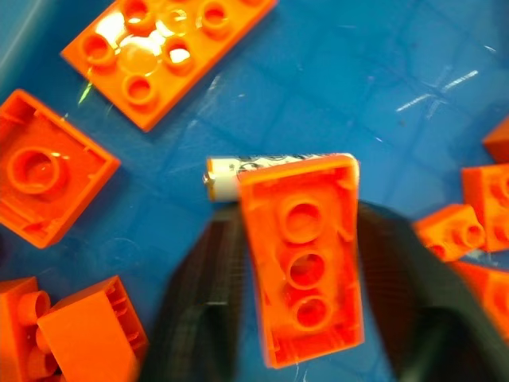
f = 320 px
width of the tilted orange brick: 3.0 cm.
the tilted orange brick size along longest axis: 5.8 cm.
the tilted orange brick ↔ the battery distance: 3.4 cm.
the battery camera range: 9.6 cm.
